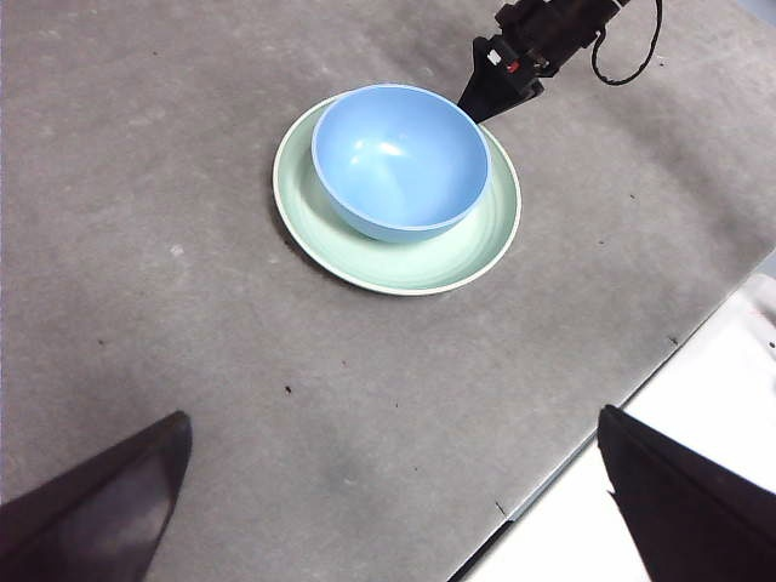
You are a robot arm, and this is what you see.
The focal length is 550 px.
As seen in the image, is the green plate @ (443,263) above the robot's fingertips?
yes

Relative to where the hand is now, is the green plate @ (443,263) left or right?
right

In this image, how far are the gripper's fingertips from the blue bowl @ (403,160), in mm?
398 mm

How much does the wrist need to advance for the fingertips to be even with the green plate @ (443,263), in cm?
31.9 cm

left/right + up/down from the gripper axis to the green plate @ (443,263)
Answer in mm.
36 mm to the right and 64 mm down

